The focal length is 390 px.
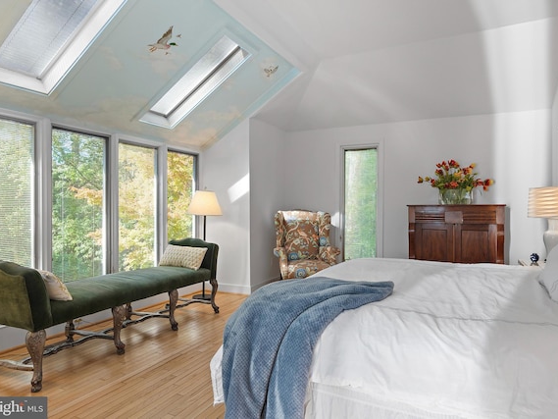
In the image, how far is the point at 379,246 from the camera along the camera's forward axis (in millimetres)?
5346

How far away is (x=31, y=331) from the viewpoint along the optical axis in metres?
2.53

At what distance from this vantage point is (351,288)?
1.83m

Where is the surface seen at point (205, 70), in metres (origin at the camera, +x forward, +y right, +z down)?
(4.21, -0.79, -1.50)

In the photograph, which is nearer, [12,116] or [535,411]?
[535,411]

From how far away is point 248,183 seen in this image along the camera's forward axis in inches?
201

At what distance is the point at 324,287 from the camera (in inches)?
76.0

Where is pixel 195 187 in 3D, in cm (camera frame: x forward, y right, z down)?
(539, -114, -30)

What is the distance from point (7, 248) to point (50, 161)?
2.70 feet

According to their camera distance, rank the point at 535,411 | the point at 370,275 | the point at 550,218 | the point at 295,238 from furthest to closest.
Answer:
the point at 295,238 → the point at 550,218 → the point at 370,275 → the point at 535,411

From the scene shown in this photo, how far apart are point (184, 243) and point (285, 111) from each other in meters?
2.28

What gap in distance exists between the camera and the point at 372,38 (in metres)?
3.98

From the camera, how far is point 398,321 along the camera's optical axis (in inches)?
60.2

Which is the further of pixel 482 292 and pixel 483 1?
pixel 483 1

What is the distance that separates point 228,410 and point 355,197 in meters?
4.27

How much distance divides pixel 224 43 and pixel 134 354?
300 centimetres

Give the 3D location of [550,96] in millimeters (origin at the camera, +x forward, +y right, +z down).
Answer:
(4279, 3075, -1276)

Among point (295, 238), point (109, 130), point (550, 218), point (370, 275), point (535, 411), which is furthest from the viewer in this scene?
point (295, 238)

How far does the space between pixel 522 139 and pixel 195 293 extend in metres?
4.52

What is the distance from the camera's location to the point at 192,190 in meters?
5.36

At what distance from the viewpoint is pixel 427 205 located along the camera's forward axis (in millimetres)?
4616

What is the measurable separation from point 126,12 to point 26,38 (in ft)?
2.46

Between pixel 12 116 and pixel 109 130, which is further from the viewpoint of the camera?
pixel 109 130
